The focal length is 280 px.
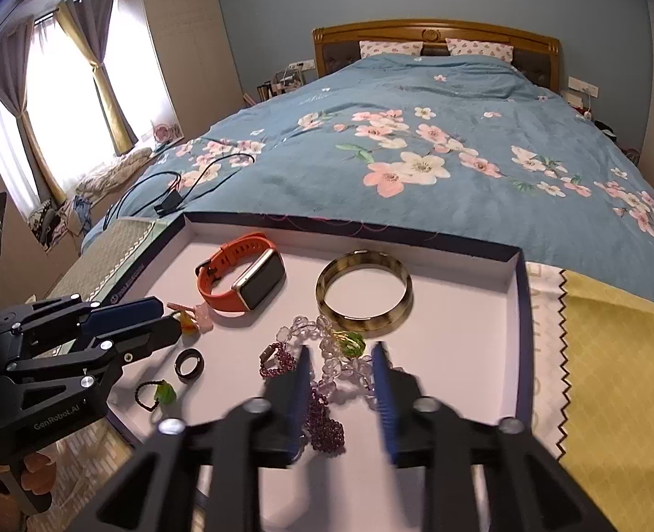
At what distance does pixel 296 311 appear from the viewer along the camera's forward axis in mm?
183

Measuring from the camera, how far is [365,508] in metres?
0.093

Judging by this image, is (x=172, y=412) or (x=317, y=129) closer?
(x=172, y=412)

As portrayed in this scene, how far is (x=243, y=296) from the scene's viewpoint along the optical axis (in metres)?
0.177

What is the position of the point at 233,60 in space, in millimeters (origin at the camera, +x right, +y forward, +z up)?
(-950, 2160, 2067)

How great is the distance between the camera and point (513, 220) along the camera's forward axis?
12.33 inches

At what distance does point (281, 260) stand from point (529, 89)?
1695 mm

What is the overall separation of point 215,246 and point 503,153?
0.627 meters

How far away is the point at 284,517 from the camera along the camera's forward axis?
9.4cm

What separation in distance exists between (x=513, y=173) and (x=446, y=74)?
3.950 ft

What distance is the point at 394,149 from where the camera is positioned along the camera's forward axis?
0.462 metres

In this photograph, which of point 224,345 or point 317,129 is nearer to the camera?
point 224,345

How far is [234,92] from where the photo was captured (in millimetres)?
2329

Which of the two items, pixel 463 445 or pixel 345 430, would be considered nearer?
pixel 463 445

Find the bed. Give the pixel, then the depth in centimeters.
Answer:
[430,117], 64.0 centimeters

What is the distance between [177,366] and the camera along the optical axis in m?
0.164

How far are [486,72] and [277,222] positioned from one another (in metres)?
1.650

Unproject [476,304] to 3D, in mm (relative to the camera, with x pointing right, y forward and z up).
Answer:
(95, 161, -23)
